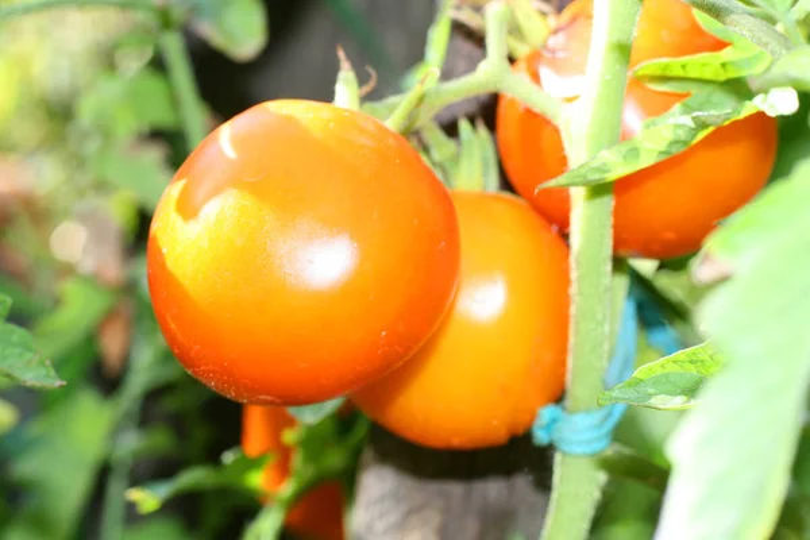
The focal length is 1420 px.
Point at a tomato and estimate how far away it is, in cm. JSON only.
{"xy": [301, 254], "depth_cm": 28.2}
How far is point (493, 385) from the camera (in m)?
0.325
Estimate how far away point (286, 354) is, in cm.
28.4
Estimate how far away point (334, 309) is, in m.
0.284
